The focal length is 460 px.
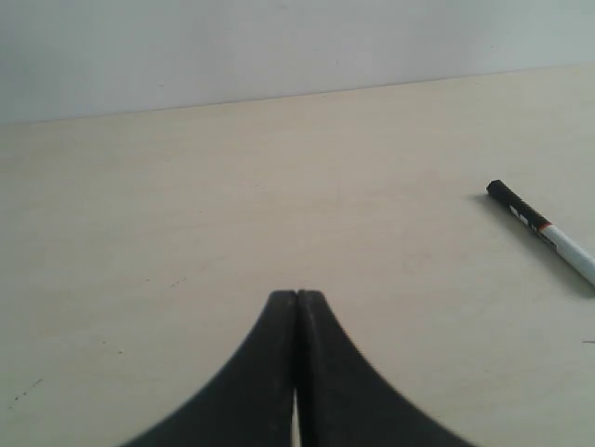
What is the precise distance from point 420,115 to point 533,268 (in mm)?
283

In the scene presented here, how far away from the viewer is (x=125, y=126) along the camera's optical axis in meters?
0.613

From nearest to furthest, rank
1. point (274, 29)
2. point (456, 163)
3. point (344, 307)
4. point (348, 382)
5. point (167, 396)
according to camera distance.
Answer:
point (348, 382)
point (167, 396)
point (344, 307)
point (456, 163)
point (274, 29)

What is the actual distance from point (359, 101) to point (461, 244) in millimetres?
315

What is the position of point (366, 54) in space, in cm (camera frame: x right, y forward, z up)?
(10.0, 65.0, 21.0)

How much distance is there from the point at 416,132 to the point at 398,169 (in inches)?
3.56

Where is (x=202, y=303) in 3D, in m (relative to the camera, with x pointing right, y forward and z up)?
(-0.071, 0.349, -0.076)

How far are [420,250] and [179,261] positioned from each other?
203 millimetres

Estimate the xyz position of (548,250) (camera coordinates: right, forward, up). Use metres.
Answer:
(0.207, 0.378, -0.038)

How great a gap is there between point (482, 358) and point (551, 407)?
45 mm

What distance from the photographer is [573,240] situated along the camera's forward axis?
0.377m

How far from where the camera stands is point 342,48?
0.638m

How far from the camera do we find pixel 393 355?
303 millimetres

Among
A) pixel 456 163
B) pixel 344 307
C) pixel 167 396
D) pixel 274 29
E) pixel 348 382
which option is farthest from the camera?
pixel 274 29

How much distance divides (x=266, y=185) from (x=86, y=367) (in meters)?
0.238

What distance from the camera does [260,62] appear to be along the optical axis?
0.633m

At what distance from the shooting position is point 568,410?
0.878ft

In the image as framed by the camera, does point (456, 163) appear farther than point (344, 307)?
Yes

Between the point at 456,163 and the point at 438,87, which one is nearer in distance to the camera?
the point at 456,163

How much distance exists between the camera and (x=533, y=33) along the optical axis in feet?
2.190

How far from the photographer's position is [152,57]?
607 mm

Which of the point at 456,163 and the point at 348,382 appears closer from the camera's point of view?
the point at 348,382

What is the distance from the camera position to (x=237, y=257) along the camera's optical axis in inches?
15.30
